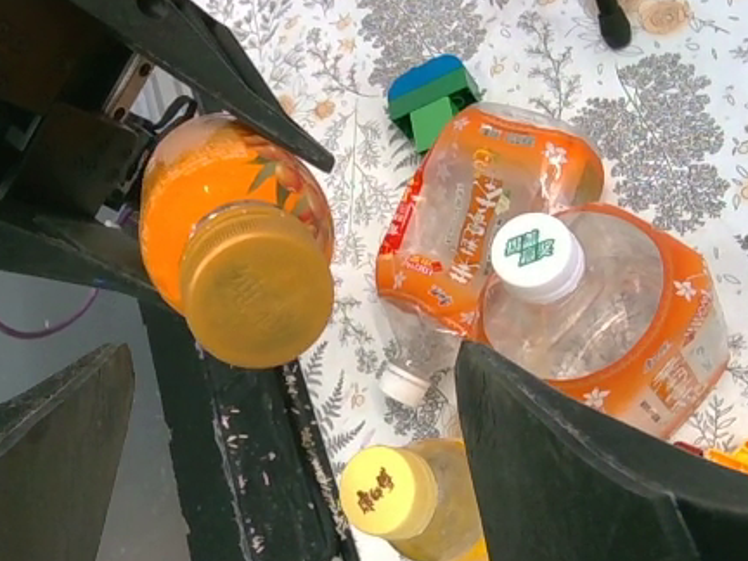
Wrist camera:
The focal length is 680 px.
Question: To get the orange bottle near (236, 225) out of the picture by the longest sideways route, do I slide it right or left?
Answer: Right.

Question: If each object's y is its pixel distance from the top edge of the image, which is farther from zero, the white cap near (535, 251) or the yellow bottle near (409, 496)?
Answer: The yellow bottle.

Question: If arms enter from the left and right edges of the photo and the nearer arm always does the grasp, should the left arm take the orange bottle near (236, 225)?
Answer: Yes.

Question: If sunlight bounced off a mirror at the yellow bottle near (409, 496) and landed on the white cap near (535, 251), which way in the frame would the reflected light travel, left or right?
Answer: Right.

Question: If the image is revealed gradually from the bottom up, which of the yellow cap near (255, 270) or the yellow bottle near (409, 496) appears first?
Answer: The yellow bottle.

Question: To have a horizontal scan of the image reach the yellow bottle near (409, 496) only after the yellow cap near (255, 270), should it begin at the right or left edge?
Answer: Left.

